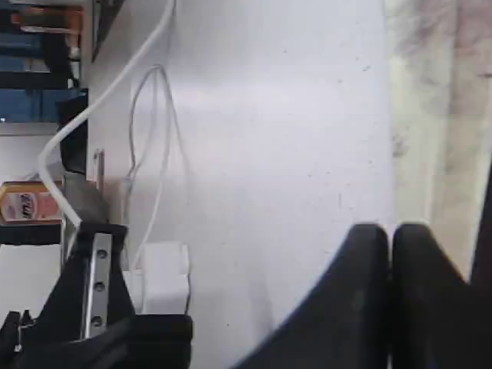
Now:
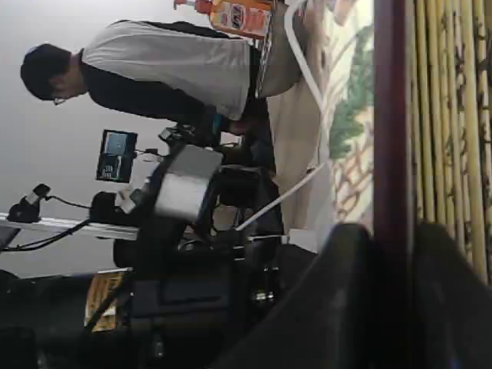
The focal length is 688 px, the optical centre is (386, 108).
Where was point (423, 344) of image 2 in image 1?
on the gripper
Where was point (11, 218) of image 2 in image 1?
out of view
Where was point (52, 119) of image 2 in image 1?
out of view
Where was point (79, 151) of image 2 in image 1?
out of view
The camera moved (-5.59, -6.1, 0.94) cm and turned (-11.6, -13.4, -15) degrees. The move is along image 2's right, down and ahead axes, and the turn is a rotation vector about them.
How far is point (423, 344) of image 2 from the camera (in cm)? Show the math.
Match in image 1: it moves with the camera, so can't triangulate
Estimated depth ~ 9.5 cm
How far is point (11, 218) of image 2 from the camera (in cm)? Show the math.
Match in image 1: out of view, so can't triangulate
Estimated depth ~ 153.8 cm
